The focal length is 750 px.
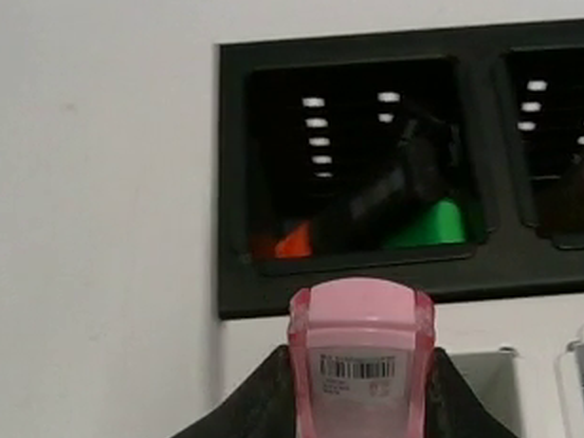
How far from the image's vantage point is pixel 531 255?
0.224 metres

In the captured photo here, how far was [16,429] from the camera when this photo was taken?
352 mm

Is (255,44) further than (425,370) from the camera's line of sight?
Yes

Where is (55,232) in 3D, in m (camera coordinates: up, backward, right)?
(-0.008, -0.404, -0.121)

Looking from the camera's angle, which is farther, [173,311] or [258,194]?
[173,311]

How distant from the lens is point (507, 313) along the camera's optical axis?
0.706 ft

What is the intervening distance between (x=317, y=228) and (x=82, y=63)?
0.233 meters

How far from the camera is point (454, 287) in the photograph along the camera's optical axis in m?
0.221

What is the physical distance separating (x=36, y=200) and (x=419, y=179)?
0.809 feet

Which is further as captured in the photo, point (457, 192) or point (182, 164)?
point (182, 164)

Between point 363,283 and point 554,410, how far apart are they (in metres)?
0.100

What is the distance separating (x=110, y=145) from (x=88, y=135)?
1.5 centimetres

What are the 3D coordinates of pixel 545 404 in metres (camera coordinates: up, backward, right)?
(-0.052, -0.199, 0.071)

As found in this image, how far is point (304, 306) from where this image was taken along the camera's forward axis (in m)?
0.129

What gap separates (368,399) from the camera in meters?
0.135

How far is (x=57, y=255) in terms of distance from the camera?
397mm

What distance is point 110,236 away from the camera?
39.9cm
